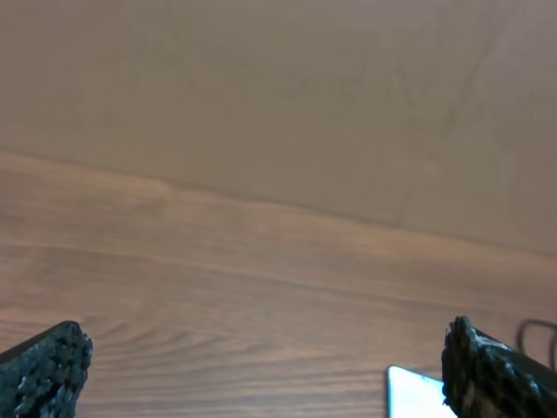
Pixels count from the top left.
### Tell me whether the jaws would still fall short of the phone seen at <416, 396> once pushed 10 cm along their axis.
Yep.

### In image space from the wrist cam, does the gripper go up or down toward the phone seen at <416, 396>?
Head down to aim at the phone seen at <416, 396>.

### left or right for the phone seen at <416, 396>
Easy: right.

